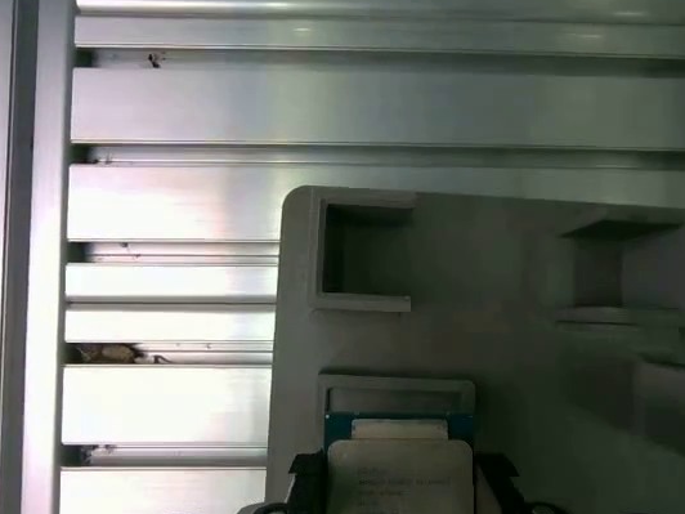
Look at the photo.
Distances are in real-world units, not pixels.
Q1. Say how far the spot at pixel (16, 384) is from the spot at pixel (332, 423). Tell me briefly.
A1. Estimated: 13.9 centimeters.

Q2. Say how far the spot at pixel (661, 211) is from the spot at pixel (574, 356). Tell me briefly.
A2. Estimated: 6.4 centimeters.

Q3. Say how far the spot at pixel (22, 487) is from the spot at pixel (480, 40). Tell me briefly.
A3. Estimated: 25.7 centimeters.

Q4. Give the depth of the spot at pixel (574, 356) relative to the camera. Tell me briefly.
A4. 19.3 centimeters, roughly.

